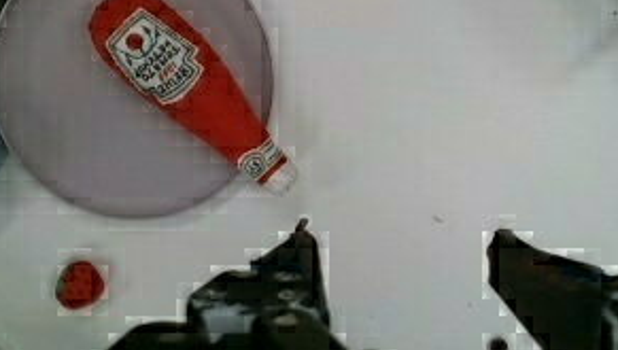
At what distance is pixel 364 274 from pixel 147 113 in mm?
241

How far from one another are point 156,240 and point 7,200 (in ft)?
0.444

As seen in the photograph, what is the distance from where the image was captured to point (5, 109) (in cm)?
55.7

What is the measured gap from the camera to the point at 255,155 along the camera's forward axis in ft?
1.791

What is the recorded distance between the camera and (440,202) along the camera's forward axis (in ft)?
1.981

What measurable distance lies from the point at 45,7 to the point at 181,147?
0.556 ft

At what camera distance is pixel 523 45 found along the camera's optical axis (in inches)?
23.71

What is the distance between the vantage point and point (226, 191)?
1.928 ft

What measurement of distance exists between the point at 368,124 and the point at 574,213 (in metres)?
0.204

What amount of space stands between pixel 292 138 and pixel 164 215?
13.3 centimetres

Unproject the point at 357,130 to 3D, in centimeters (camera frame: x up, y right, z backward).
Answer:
(4.0, 4.4, -59.4)

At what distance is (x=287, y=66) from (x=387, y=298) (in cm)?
22.7

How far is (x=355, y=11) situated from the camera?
0.587 metres

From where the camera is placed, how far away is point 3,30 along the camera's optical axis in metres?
0.550

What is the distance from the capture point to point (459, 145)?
602 mm

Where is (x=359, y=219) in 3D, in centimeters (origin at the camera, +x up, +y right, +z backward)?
(-4.0, 4.6, -59.8)

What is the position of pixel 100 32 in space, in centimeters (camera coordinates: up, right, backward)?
(11.8, -17.3, -53.5)

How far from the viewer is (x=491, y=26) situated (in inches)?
23.59
